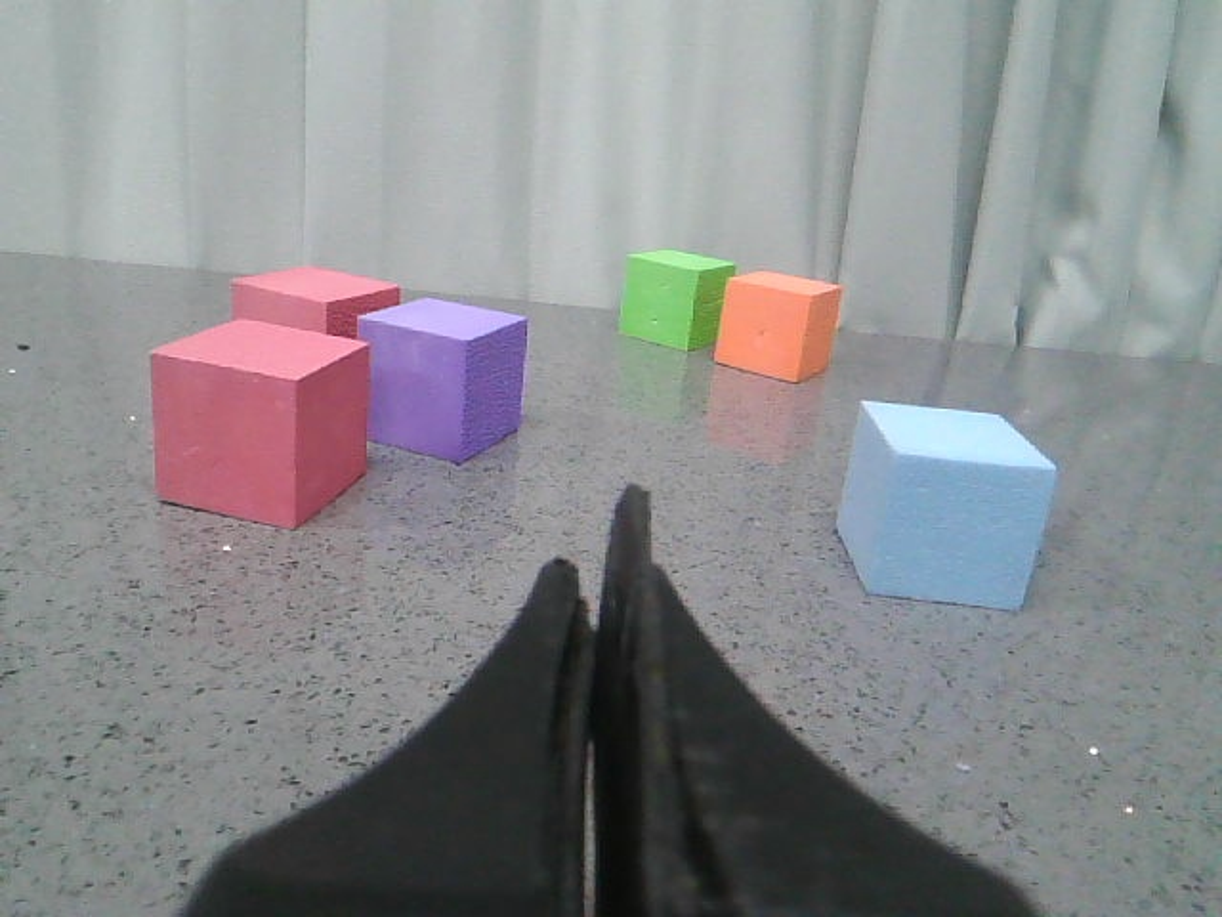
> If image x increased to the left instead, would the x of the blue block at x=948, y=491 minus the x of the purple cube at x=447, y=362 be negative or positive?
negative
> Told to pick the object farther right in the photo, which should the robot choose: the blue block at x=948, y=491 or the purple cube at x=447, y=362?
the blue block
